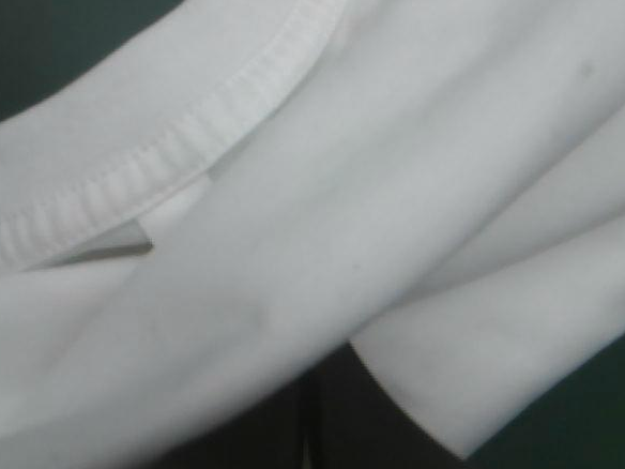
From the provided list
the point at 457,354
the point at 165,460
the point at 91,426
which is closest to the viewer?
the point at 165,460

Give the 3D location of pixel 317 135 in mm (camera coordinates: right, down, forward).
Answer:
(1, -19, 100)

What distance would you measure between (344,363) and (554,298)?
66 millimetres

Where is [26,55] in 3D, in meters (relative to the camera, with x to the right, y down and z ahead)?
(-0.058, -0.037, 0.107)

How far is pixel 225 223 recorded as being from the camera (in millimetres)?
100

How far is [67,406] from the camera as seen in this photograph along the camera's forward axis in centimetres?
10.0

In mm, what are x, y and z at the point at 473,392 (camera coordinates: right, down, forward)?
(39, 38, 130)

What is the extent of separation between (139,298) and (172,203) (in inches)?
0.77

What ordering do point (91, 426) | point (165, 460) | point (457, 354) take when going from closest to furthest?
point (165, 460) → point (91, 426) → point (457, 354)

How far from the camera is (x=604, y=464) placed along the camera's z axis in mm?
155

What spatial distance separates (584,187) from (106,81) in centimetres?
10.5

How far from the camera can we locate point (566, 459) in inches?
5.97

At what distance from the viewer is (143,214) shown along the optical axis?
105 mm

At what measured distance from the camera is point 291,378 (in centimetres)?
9.0

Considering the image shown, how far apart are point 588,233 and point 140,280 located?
105mm

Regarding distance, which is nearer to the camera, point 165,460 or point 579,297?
point 165,460

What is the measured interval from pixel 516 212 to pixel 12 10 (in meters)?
0.112

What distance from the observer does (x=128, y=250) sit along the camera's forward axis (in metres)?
0.108

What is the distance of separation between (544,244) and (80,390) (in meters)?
0.102

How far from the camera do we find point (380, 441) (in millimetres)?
71

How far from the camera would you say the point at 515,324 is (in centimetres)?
13.0

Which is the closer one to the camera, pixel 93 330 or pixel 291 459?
pixel 291 459
